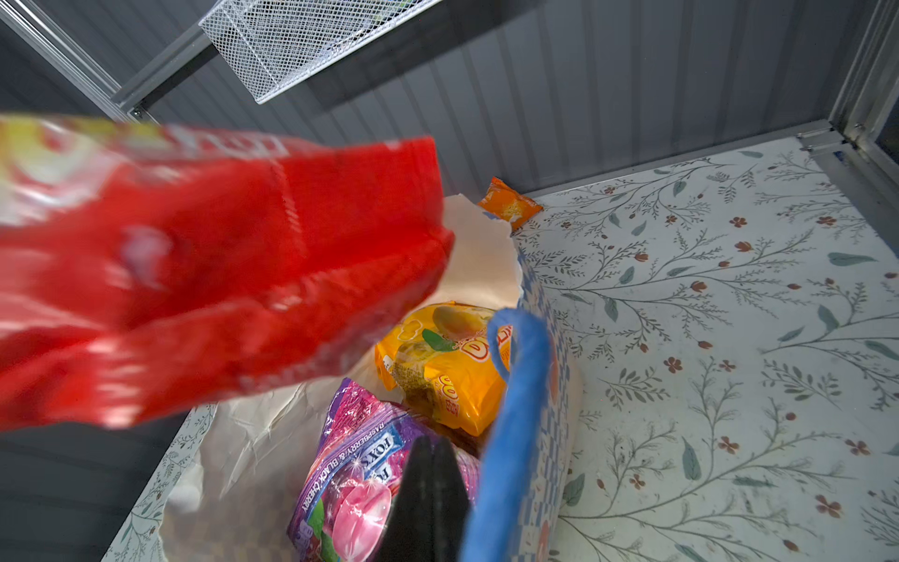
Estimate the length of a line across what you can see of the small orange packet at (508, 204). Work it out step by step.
Physical span ≈ 9.4 cm
Endpoints: (488, 190), (529, 219)
Span in the image = sqrt((529 - 488)^2 + (219 - 190)^2) = 50 px
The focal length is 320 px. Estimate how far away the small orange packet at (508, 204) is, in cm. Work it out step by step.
Depth = focal length * physical span / span in the image = 320 * 9.4 / 50 = 60.2 cm
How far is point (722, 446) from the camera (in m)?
0.295
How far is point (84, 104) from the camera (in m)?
0.632
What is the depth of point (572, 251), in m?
0.498
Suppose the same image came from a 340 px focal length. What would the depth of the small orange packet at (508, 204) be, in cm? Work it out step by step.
Depth = focal length * physical span / span in the image = 340 * 9.4 / 50 = 63.9 cm
